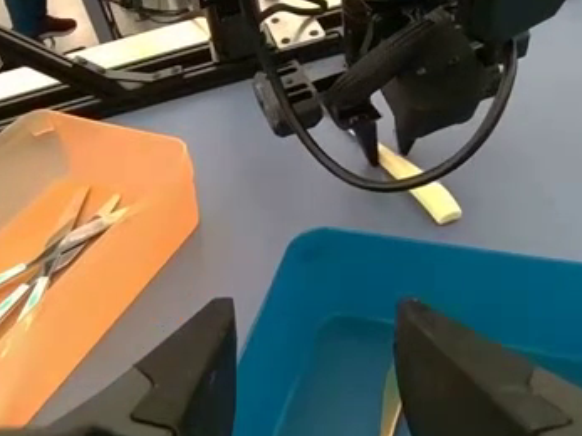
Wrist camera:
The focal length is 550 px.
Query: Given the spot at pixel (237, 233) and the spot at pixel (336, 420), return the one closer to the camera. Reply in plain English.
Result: Between the spot at pixel (336, 420) and the spot at pixel (237, 233), the nearer to the camera turns out to be the spot at pixel (336, 420).
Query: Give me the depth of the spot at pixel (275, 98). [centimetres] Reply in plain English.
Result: The estimated depth of the spot at pixel (275, 98) from the camera is 36.5 cm.
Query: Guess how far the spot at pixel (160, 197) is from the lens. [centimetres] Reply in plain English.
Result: The depth at the spot at pixel (160, 197) is 37.2 cm.
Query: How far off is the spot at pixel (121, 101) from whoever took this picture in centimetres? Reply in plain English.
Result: The range from the camera to the spot at pixel (121, 101) is 57.3 cm.
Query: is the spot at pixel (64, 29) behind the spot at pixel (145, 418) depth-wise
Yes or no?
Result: yes
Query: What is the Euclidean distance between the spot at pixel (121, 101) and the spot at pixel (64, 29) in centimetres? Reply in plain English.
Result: Taking depth into account, the spot at pixel (121, 101) and the spot at pixel (64, 29) are 221.3 cm apart.
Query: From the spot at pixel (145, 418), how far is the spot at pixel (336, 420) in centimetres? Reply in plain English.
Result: The actual distance between the spot at pixel (145, 418) and the spot at pixel (336, 420) is close to 25.5 cm.
